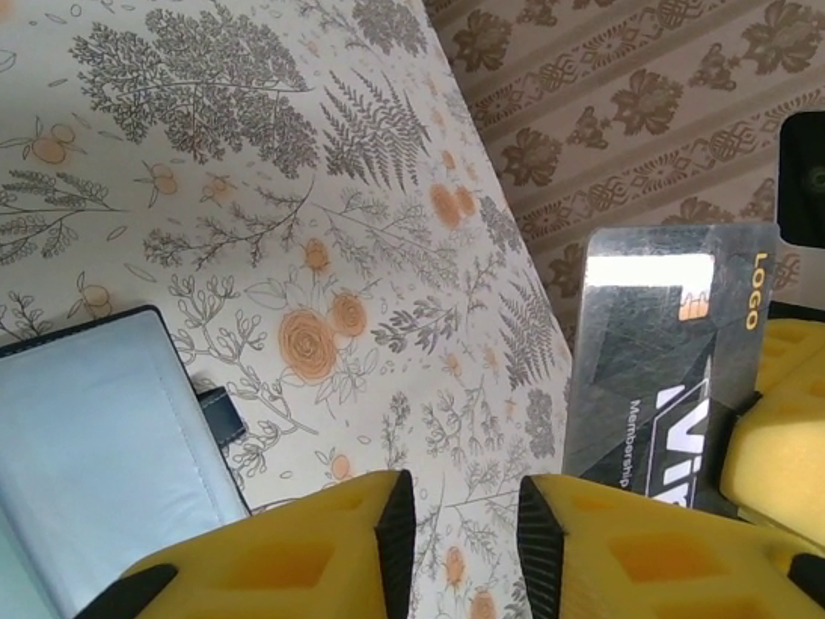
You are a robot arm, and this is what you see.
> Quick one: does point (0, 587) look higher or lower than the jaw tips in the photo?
In the photo, point (0, 587) appears lower than the jaw tips.
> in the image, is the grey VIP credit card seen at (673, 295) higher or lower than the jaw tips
The grey VIP credit card seen at (673, 295) is higher in the image.
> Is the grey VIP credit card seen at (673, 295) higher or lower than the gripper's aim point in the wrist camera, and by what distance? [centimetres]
Offset is 2.9 cm up.
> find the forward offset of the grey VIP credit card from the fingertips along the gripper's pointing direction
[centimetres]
That'd be 1.5 cm.
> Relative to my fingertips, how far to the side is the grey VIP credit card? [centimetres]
Maybe 3.0 cm to the right.
